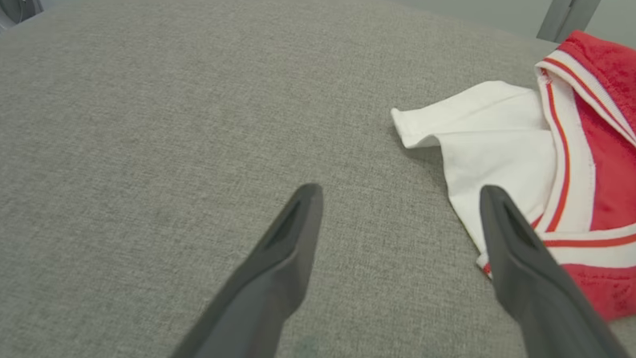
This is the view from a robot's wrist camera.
The point at (42, 38) has a depth from the camera of 29.5 centimetres.
The estimated distance from the point at (42, 38) to the point at (627, 43) is 79.6 centimetres.
In camera coordinates, the point at (627, 43) has a depth of 58.7 centimetres.
